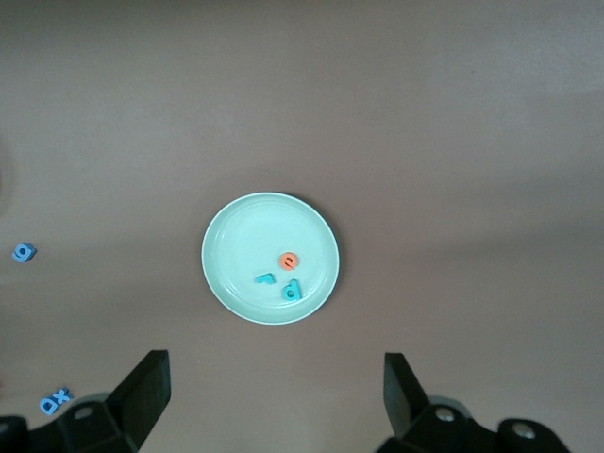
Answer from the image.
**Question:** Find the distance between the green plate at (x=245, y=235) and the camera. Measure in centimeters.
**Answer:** 53.7

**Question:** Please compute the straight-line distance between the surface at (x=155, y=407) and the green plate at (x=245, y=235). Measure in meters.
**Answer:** 0.407

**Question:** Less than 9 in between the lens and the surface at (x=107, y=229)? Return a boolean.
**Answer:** False

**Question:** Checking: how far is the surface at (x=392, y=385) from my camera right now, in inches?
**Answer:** 5.3

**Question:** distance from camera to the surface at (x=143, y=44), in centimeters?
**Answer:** 49.5

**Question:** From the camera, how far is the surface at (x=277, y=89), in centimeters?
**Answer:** 49.1

